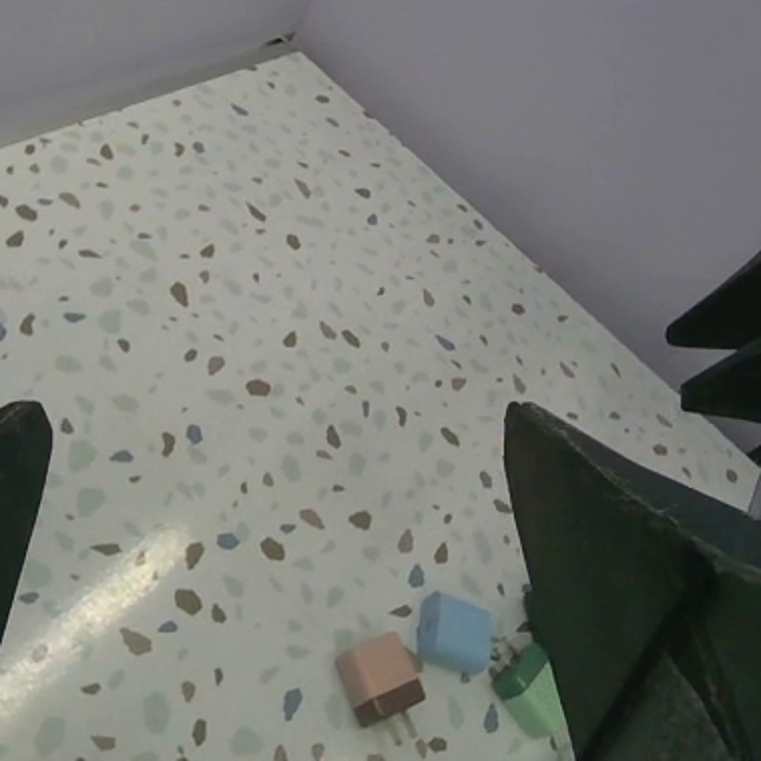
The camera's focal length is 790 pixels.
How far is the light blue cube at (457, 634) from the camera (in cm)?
53.4
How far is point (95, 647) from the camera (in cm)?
45.3
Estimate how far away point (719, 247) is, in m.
0.803
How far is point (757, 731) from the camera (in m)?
0.066
